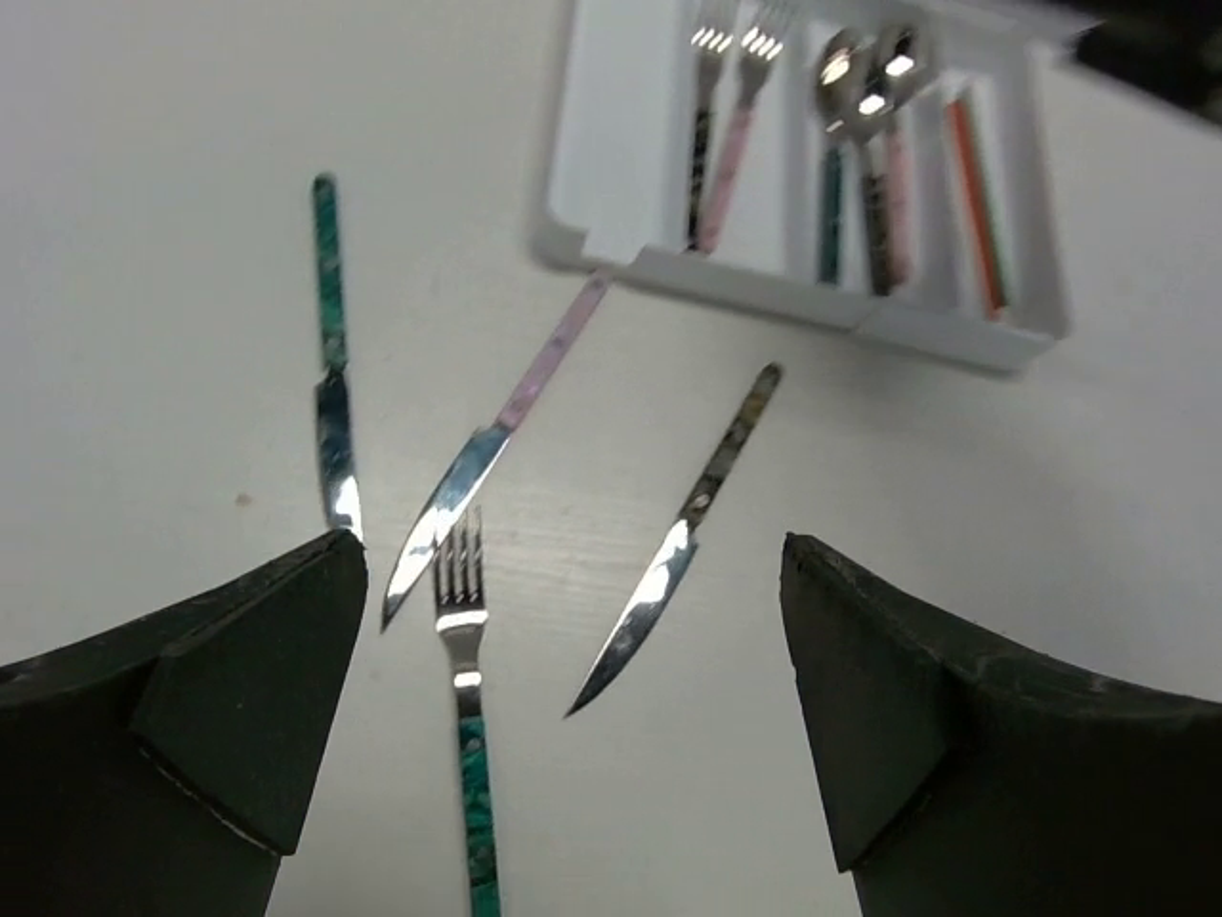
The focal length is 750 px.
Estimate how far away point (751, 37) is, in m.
0.530
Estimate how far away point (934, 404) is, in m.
0.479
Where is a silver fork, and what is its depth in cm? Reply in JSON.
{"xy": [461, 600], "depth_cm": 36.8}
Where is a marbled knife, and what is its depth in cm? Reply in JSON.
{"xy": [663, 574], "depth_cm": 39.8}
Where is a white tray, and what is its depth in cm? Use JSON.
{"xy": [617, 180], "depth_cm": 46.7}
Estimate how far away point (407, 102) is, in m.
0.451
